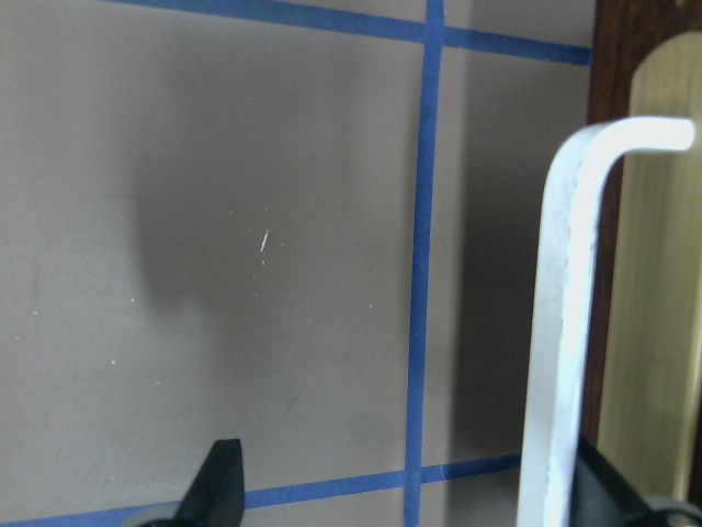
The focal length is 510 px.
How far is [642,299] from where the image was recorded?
0.501 ft

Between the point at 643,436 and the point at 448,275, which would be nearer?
the point at 643,436

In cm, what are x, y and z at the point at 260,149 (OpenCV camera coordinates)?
(-4.5, -5.5, 24.4)

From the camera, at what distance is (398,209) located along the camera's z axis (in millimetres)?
269

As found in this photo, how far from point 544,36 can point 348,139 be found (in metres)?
0.128

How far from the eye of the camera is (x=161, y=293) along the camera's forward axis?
0.239 m

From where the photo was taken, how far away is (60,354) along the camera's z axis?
0.229 m

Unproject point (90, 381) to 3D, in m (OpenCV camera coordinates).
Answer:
(-0.122, 0.054, 0.235)

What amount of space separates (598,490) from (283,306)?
0.560 ft

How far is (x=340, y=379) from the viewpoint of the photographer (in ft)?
0.895

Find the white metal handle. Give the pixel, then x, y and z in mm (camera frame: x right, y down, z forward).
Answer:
[559, 329], at (49, 15, 121)

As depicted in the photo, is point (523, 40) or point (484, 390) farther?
point (484, 390)

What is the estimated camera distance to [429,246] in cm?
27.7

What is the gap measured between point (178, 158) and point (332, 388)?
0.139 m

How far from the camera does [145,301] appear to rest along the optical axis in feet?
0.778

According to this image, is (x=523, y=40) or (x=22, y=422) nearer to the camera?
(x=22, y=422)

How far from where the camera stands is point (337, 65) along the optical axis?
0.249m
